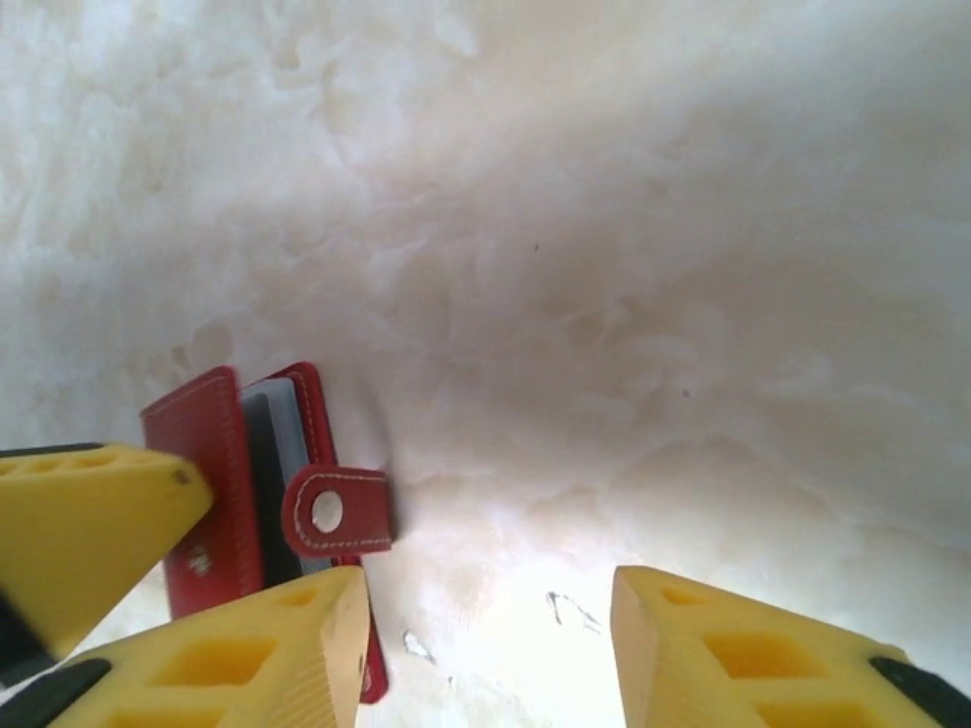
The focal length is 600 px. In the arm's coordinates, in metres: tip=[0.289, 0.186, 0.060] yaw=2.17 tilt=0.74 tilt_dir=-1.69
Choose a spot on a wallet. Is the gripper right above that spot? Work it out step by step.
Wallet: at (267, 534)
Spot straight below the gripper: (614, 528)
Gap right in the image ≈ -0.100 m
Gap up in the image ≈ -0.012 m
Image right, in the arm's axes = (cos(yaw), sin(yaw)) = (cos(2.17), sin(2.17)) = (-0.564, 0.826)
Image up, in the arm's axes = (-sin(yaw), cos(yaw)) = (-0.826, -0.564)
Move = gap right × image right + gap up × image up = -0.100 × (-0.564, 0.826) + (-0.012) × (-0.826, -0.564) = (0.066, -0.076) m
New position = tip + move = (0.289, 0.186) + (0.066, -0.076) = (0.355, 0.110) m
Length of the move = √(0.066² + (-0.076)²) = 0.101 m
Lined up (within 0.02 m)? 0.101 ≥ 0.02, so no
